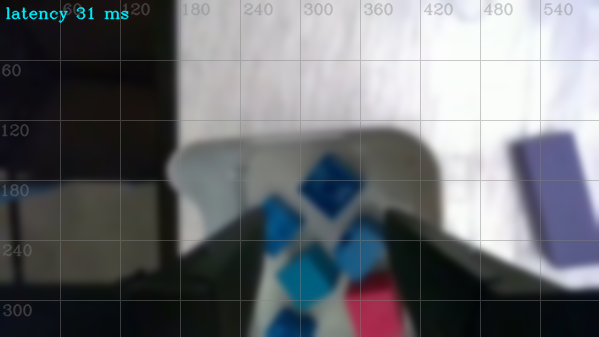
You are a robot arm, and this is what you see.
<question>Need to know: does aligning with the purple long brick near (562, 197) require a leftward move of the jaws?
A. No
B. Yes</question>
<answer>A</answer>
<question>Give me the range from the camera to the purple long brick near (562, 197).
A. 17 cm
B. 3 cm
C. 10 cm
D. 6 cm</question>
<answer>A</answer>
